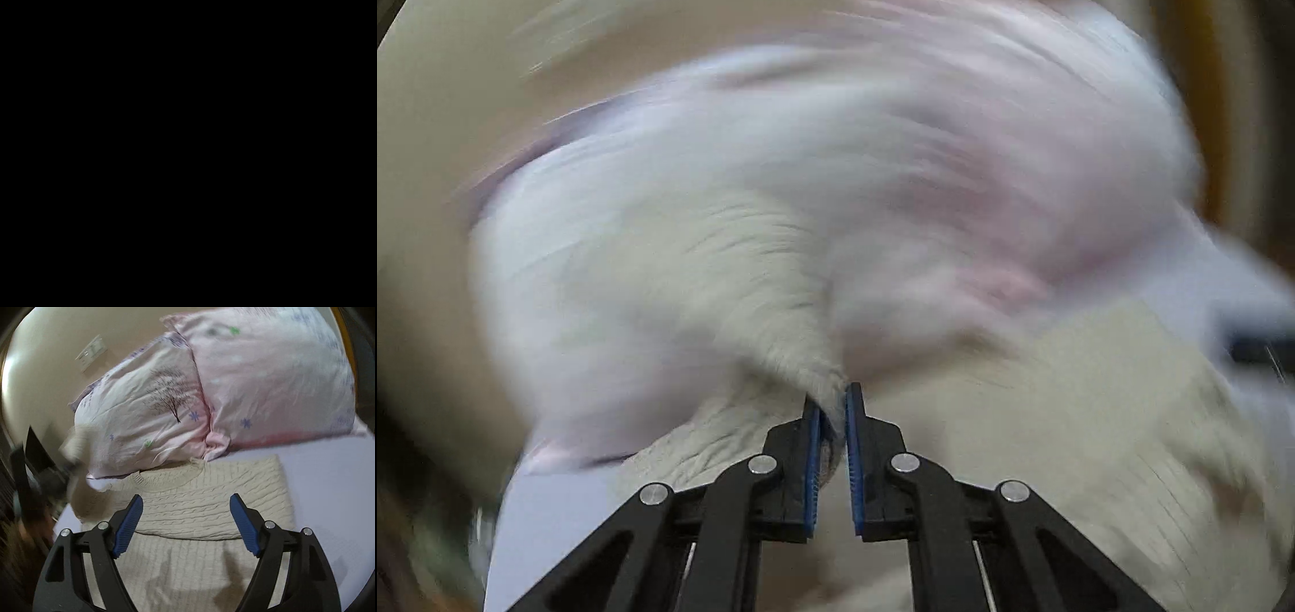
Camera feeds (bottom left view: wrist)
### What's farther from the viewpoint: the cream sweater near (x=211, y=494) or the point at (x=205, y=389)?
It would be the point at (x=205, y=389).

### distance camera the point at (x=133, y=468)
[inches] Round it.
It's roughly 15 inches from the lens.

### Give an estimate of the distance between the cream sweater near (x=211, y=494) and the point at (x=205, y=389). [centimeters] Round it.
22 centimeters or so.

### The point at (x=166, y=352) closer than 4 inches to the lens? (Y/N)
N

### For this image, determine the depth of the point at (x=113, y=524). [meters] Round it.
Estimated at 0.08 meters.

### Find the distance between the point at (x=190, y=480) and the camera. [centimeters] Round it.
Roughly 29 centimeters from the viewpoint.

